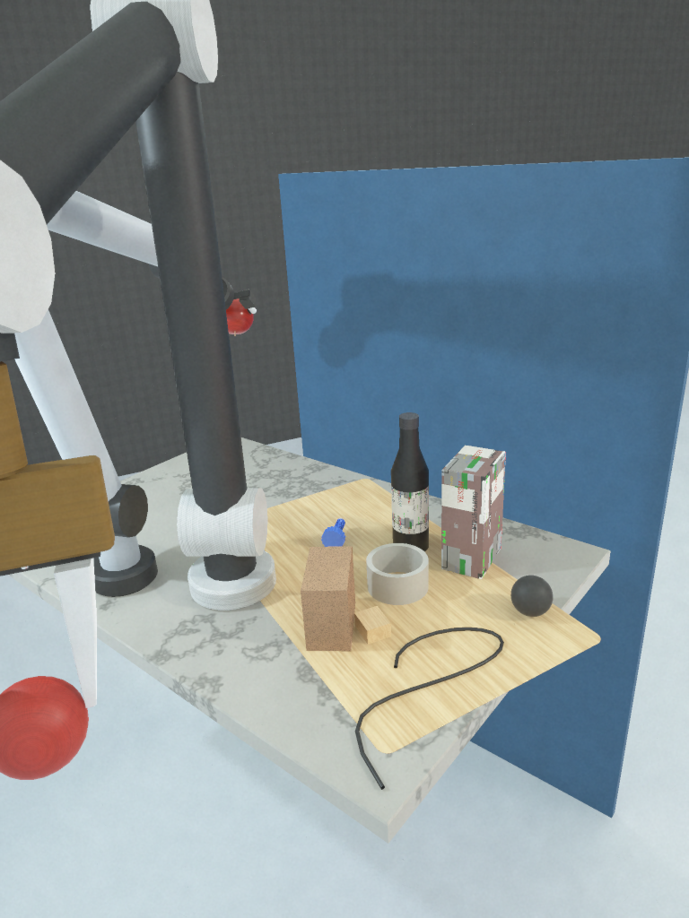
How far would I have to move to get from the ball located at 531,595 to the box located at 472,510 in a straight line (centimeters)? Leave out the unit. 14.8
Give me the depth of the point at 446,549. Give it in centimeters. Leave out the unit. 102.3
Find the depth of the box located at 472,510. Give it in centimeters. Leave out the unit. 97.2
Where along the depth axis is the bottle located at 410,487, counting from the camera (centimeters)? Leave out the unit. 103.3
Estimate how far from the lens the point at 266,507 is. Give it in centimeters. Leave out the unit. 102.0
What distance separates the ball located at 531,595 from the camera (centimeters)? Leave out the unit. 89.7
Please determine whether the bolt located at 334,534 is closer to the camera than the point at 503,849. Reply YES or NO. YES
